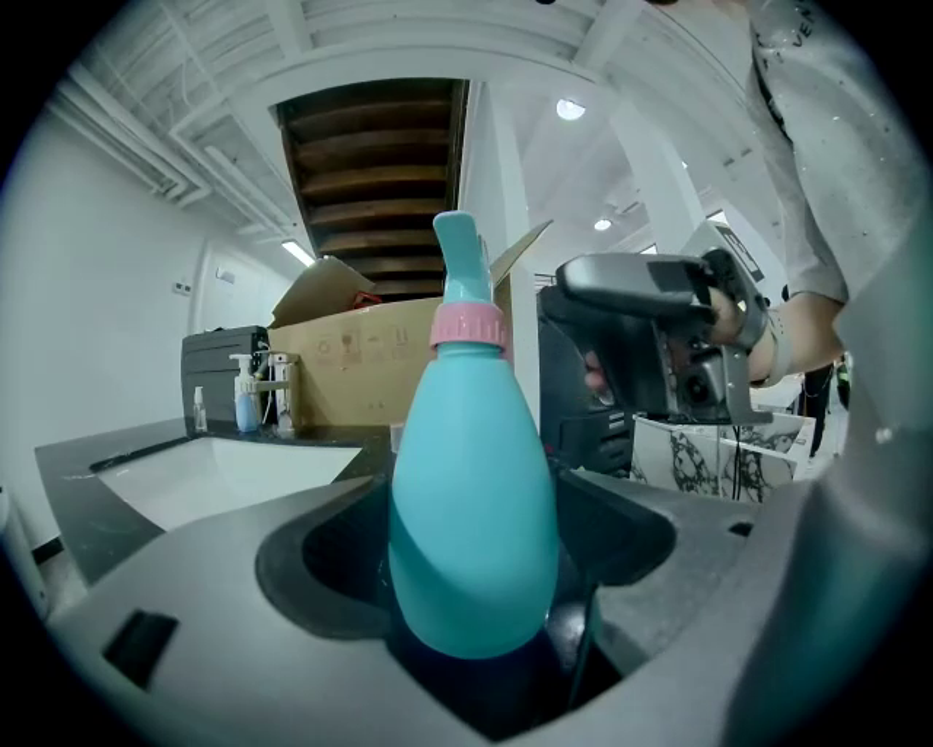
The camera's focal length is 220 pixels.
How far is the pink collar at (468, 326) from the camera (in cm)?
8.1
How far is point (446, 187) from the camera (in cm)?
138.4
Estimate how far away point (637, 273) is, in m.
0.09
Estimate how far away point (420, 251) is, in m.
1.94
